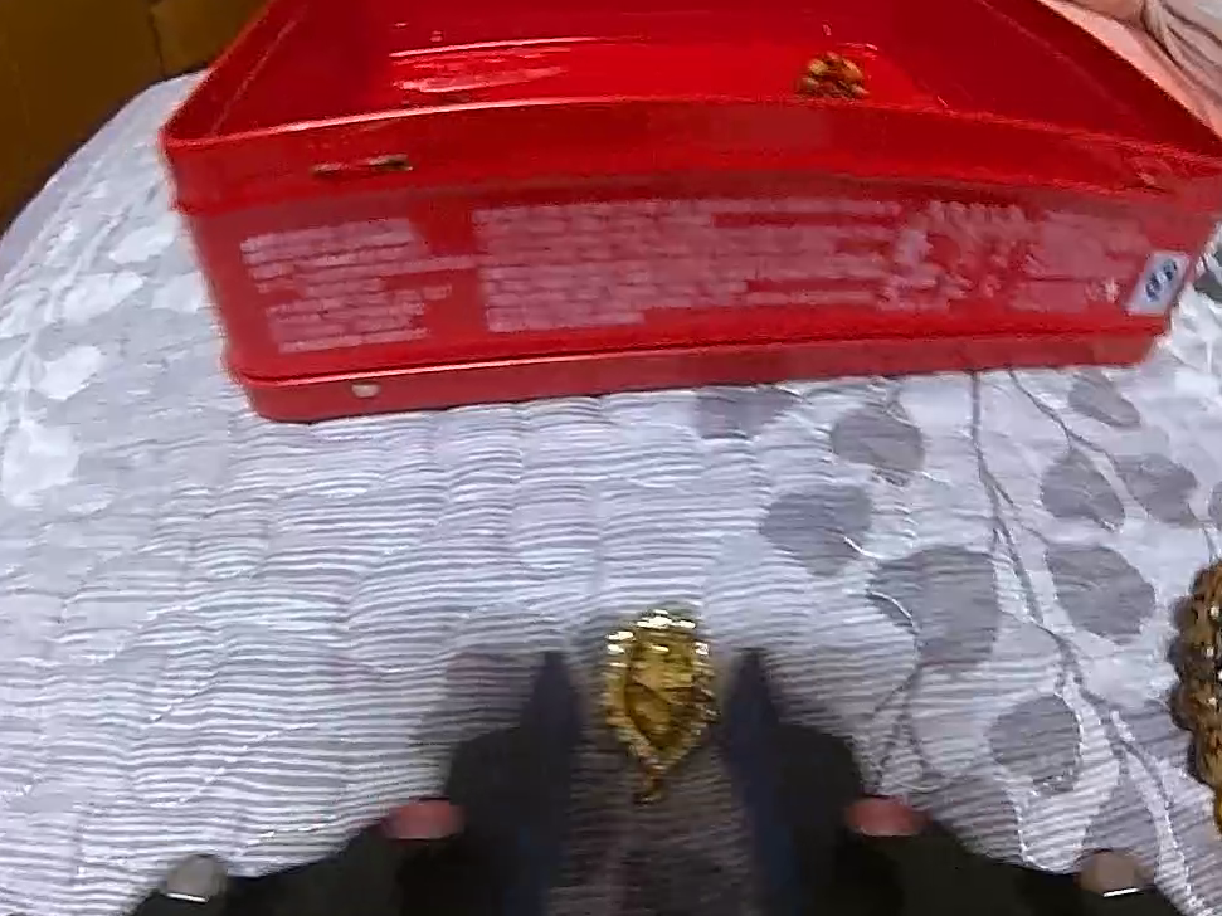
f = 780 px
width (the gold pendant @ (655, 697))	1.8 cm
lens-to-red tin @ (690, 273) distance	14.3 cm
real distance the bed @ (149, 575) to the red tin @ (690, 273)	12.2 cm
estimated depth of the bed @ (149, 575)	12.9 cm
